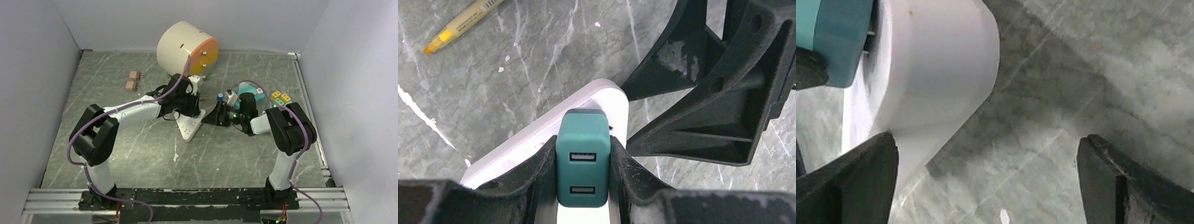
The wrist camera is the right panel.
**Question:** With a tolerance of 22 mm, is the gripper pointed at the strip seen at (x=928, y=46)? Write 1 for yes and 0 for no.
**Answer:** 0

